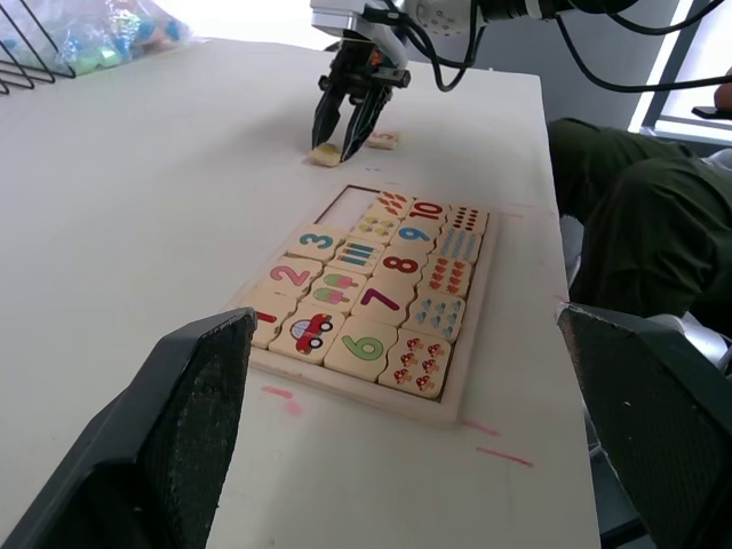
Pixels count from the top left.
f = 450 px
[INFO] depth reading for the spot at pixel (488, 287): 27 centimeters
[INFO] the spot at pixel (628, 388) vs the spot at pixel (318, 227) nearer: the spot at pixel (628, 388)
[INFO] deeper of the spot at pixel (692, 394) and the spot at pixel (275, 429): the spot at pixel (275, 429)
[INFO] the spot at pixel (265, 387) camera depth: 20 centimeters
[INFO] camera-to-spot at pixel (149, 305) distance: 24 centimeters
